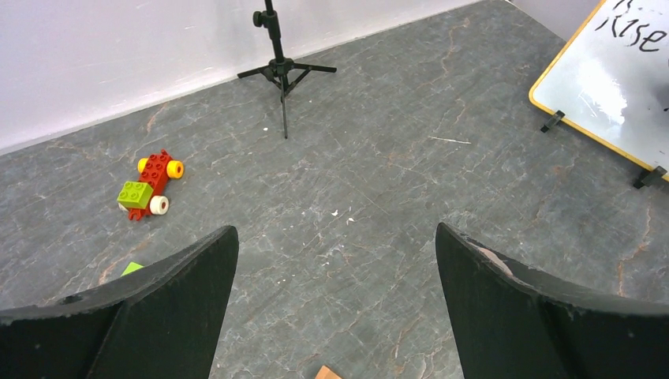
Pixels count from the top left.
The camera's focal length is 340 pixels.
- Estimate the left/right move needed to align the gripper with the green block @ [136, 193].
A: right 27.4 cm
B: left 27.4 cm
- B: left 27.4 cm
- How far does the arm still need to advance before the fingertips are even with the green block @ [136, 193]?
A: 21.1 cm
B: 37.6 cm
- A: 21.1 cm
